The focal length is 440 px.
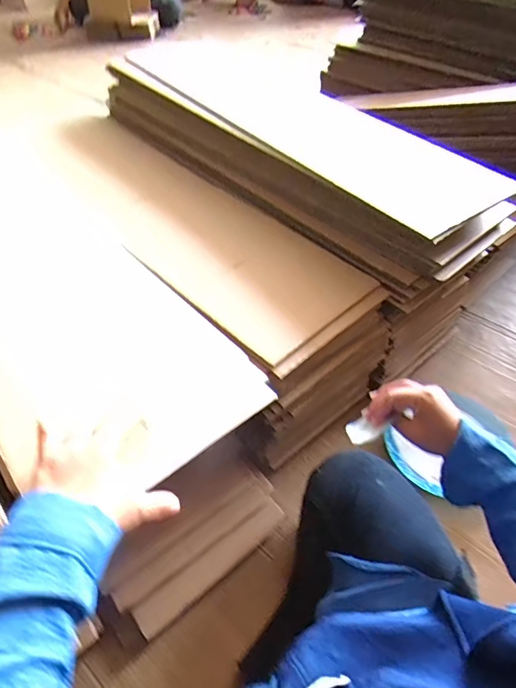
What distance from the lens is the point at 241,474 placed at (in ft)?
2.425

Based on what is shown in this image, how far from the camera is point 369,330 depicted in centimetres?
75.4

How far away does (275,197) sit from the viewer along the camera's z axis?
34.92 inches

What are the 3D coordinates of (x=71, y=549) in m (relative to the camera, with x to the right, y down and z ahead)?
(-0.125, 0.138, 0.297)

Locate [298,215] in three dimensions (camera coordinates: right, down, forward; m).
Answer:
(0.079, -0.251, 0.865)

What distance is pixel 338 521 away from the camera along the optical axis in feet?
1.963

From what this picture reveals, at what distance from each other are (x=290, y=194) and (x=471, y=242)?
1.116ft

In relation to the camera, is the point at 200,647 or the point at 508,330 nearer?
the point at 200,647

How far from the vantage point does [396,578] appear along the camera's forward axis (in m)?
0.505

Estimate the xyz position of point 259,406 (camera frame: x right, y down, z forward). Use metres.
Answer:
(0.002, 0.068, 0.483)

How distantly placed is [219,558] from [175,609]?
0.300 feet

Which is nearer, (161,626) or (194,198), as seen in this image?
(161,626)

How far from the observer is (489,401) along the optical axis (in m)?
0.925

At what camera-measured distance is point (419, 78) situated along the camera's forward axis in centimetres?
200.3

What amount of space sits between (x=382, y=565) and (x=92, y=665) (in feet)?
1.394

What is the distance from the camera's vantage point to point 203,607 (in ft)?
2.182

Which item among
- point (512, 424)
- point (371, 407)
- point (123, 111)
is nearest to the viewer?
point (371, 407)

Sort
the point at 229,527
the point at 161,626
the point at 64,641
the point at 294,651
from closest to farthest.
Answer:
the point at 64,641 < the point at 294,651 < the point at 161,626 < the point at 229,527

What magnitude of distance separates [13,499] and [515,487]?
0.503 meters

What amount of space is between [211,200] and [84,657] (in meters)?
0.806

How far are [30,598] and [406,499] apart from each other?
1.578 feet

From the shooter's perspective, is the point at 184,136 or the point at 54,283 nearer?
the point at 54,283

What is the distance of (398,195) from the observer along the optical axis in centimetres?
112.4
